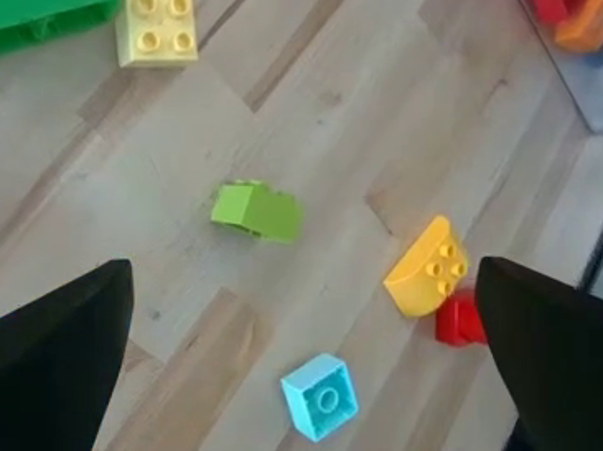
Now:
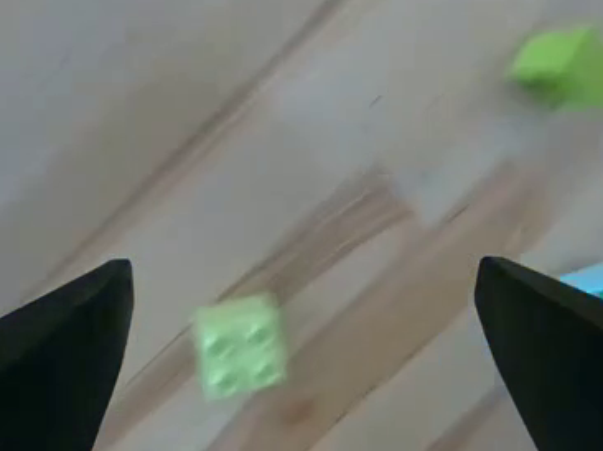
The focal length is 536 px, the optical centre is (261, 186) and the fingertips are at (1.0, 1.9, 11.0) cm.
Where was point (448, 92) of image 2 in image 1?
[162, 243]
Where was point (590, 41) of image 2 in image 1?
[259, 195]
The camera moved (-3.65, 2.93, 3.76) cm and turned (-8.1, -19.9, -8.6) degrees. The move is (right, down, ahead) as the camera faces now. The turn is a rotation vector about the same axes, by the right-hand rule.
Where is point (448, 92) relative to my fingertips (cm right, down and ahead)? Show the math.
In image 1: (162, 243)
Lens distortion: small
Without the rotation = (162, 243) rotated by (8.1, 19.9, 8.6) degrees = (348, 165)
Shift in x = 348 - 448 = -100 px
Pixels from centre = 348 - 261 = 87 px
Depth = (focal length * move right - pixels from centre * move ahead) / shift = (536 * (-3.65) - 87 * 3.76) / (-100) = (-1956.4 - 327.12) / (-100) = -2283.52 / (-100) = 22.8 cm
Right of the camera = (x - centre x) * depth / focal length = (448 - 261) * 22.8 / 536 = 8.0 cm
Down from the camera = (y - centre y) * depth / focal length = (92 - 186) * 22.8 / 536 = -4.0 cm
From the fingertips = (right, down, depth) - fingertips = (8.0, -4.0, 22.8) - (1.0, 1.9, 11.0) = (7.0, -5.9, 11.8) cm
Between the fingers? no
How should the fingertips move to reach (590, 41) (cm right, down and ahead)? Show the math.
In image 1: (259, 195)
Lens distortion: small
Without the rotation = (259, 195) rotated by (8.1, 19.9, 8.6) degrees = (458, 131)
Shift in x = 458 - 590 = -132 px
Pixels from centre = 458 - 261 = 197 px
Depth = (focal length * move right - pixels from centre * move ahead) / shift = (536 * (-3.65) - 197 * 3.76) / (-132) = (-1956.4 - 740.72) / (-132) = -2697.12 / (-132) = 20.4 cm
Right of the camera ≈ 12.7 cm
Down from the camera ≈ -5.6 cm
From the fingertips = (right, down, depth) - fingertips = (12.7, -5.6, 20.4) - (1.0, 1.9, 11.0) = (11.7, -7.5, 9.4) cm
Between the fingers? no
